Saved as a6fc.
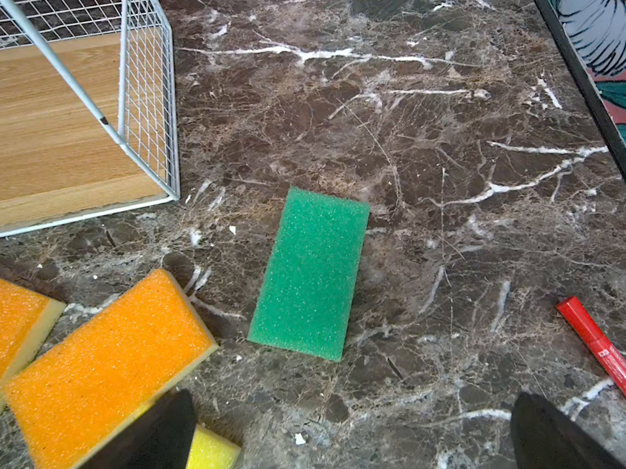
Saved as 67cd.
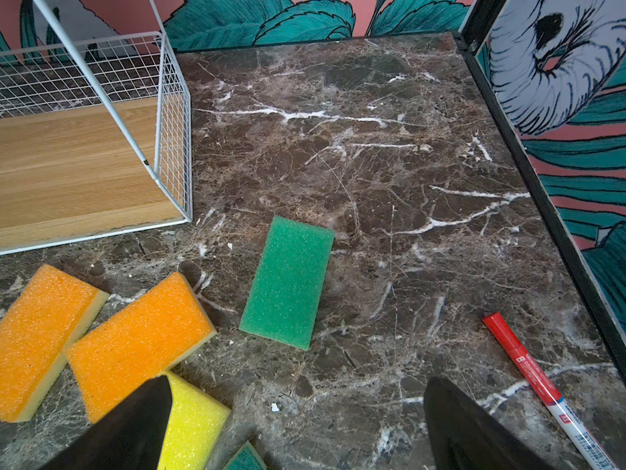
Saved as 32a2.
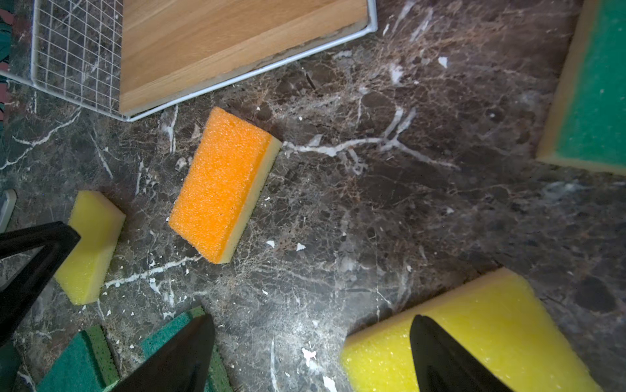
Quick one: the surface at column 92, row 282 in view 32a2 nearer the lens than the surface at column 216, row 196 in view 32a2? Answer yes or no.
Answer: no
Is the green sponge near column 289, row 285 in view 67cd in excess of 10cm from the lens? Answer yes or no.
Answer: yes
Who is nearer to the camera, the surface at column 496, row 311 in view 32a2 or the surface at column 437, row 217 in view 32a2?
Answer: the surface at column 496, row 311 in view 32a2
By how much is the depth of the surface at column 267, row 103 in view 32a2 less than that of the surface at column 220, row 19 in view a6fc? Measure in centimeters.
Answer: 17.2cm
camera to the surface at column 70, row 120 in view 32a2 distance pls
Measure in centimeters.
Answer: approx. 33.5cm
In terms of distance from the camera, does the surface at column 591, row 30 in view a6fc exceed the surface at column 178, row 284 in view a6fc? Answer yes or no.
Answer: yes
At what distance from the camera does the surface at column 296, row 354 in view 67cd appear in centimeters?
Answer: approx. 25.0cm
